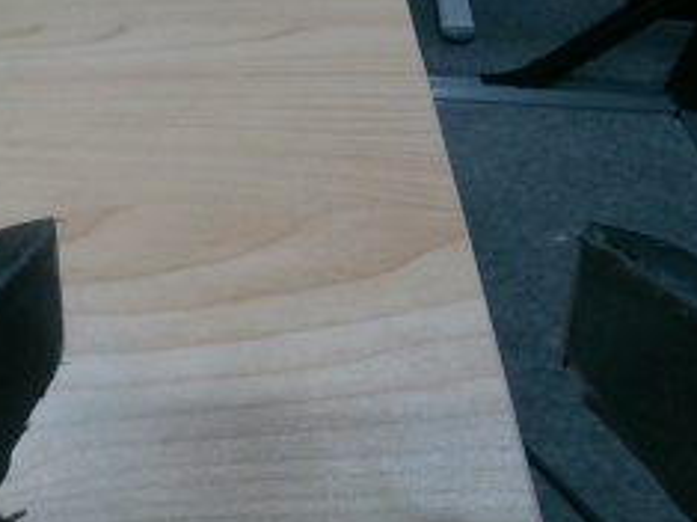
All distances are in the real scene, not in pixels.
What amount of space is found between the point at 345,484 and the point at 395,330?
39 mm

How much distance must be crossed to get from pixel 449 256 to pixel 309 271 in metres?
0.036

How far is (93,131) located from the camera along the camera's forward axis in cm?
18.8

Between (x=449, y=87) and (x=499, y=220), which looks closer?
(x=499, y=220)

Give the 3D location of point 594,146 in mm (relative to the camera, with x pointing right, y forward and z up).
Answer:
(434, 1226, 207)

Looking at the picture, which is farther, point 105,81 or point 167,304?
point 105,81

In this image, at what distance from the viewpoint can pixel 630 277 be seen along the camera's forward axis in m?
0.088

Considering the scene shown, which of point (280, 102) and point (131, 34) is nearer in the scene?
point (280, 102)

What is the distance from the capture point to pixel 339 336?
0.149 m

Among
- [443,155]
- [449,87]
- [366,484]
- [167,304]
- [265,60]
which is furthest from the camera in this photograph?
[449,87]

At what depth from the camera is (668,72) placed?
1.383 m

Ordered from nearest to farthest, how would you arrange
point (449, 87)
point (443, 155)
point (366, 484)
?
1. point (366, 484)
2. point (443, 155)
3. point (449, 87)

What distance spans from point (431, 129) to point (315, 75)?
0.045 m

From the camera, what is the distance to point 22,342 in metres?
0.078

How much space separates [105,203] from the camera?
0.169 m

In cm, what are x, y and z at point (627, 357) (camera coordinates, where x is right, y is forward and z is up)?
(3.5, 8.9, -1.2)

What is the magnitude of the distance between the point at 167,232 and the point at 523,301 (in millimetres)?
861

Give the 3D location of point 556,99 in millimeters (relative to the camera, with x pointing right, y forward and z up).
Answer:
(398, 1318, 317)

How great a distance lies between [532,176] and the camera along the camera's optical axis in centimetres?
115.3

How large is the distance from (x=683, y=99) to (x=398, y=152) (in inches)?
49.86

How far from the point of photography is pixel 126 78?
20.8 centimetres

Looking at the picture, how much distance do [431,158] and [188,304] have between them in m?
0.086

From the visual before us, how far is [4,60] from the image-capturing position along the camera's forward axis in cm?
21.0
